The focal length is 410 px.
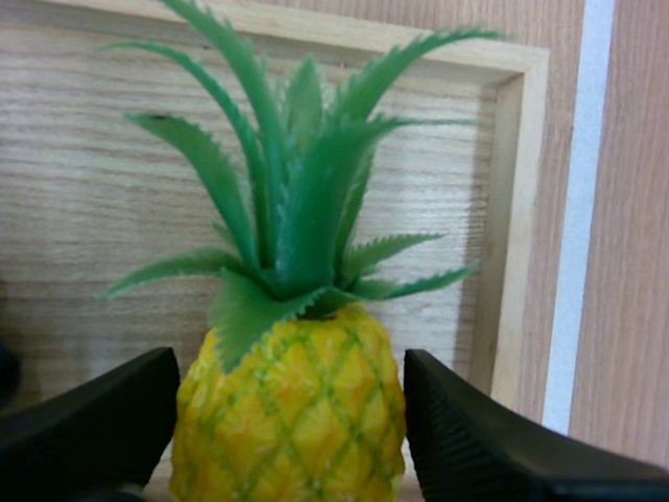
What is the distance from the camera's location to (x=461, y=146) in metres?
0.14

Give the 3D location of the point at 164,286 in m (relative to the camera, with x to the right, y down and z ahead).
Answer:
(-0.054, 0.010, 0.127)

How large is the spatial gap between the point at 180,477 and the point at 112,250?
0.238 feet

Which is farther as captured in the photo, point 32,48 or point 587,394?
point 587,394

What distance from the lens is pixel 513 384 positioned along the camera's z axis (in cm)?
13.0

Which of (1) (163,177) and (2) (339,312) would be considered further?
(1) (163,177)

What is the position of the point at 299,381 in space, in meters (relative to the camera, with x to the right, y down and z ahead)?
(-0.007, 0.024, 0.078)

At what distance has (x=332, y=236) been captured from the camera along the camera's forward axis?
8.5cm

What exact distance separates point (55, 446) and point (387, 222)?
0.10m

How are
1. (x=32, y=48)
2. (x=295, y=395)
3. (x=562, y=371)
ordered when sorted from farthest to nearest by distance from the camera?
(x=562, y=371), (x=32, y=48), (x=295, y=395)

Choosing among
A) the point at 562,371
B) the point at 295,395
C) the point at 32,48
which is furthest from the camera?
the point at 562,371

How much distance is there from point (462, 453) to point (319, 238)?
48 millimetres

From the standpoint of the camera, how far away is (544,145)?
150mm

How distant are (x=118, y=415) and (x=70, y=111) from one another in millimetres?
90

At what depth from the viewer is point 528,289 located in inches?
6.09

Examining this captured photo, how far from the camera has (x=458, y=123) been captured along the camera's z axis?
0.445 ft

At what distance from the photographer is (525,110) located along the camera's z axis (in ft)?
0.40

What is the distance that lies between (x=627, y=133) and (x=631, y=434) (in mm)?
123

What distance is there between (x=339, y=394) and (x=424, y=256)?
0.235 ft

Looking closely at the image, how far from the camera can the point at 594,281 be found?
158 mm

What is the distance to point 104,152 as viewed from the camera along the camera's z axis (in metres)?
0.12

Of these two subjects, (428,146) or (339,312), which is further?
(428,146)

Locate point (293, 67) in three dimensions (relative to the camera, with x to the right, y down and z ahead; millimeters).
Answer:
(-14, -58, 124)
